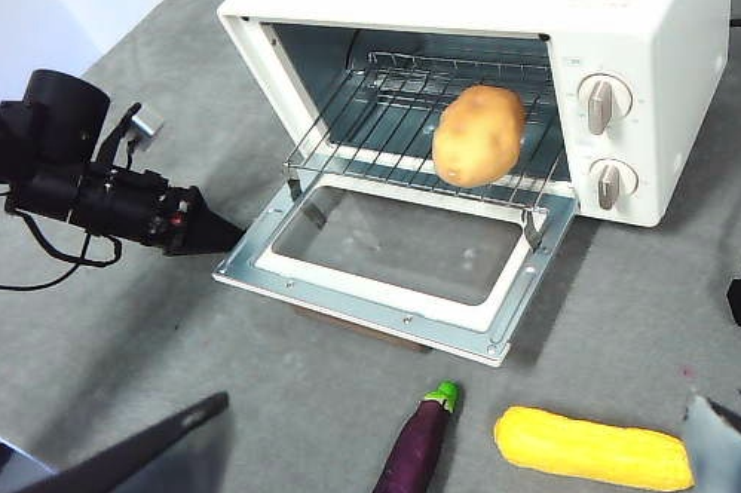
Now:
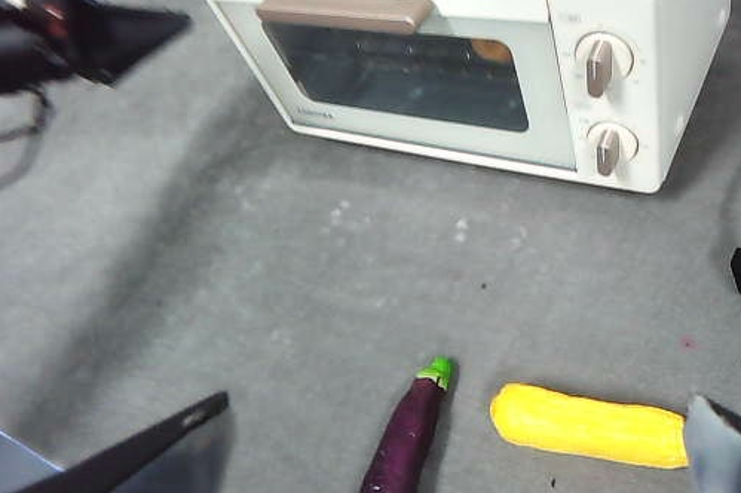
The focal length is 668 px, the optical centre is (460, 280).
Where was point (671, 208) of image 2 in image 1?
[671, 242]
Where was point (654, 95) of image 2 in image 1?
[652, 134]
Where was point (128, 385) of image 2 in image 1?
[144, 405]
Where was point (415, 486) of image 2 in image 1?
out of view
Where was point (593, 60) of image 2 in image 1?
[594, 99]
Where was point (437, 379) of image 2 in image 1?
[443, 402]
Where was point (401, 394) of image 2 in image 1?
[408, 416]
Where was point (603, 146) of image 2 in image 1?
[604, 181]
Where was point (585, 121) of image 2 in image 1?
[588, 157]
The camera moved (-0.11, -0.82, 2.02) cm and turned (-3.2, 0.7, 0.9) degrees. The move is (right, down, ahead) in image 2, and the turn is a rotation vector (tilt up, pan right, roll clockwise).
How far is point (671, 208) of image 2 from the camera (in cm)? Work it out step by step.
Same point in image 1: (671, 242)
Lens distortion: small
Corrected for the turn = (671, 242) rotated by (3.2, -0.7, -0.9) degrees = (662, 201)
Disparity in x = 662 - 671 = -9 px, too small to triangulate
Estimated depth: about 52.4 cm
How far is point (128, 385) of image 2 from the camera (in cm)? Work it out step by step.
Same point in image 1: (144, 405)
Lens distortion: small
Corrected for the turn = (144, 405) rotated by (3.2, -0.7, -0.9) degrees = (139, 372)
Disparity in y = 372 - 385 = -13 px
Pixels from centre = 372 - 280 = 92 px
Depth = (focal length * move down - pixels from centre * move ahead) / disparity = (668 * (-0.82) - 92 * 2.02) / (-13) = (-547.76 - 185.84) / (-13) = -733.6 / (-13) = 56.4 cm
